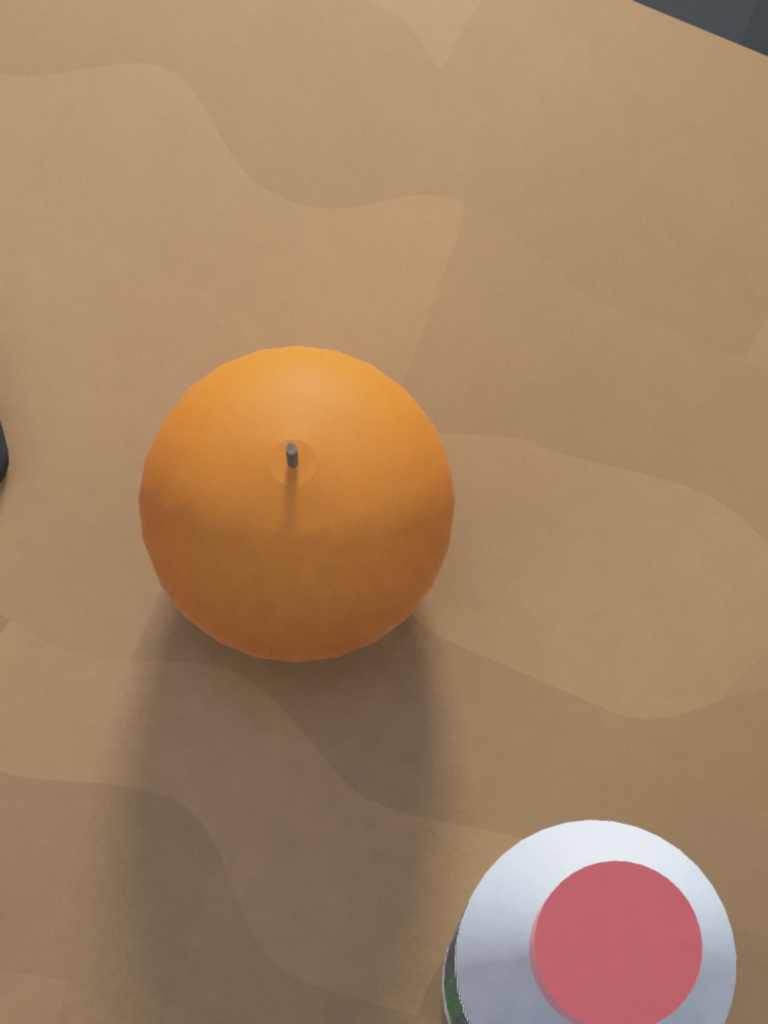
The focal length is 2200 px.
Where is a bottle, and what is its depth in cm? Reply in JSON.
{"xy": [591, 935], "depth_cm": 39.3}
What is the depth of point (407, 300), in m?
0.56
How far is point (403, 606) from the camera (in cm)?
49.4
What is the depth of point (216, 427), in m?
0.48
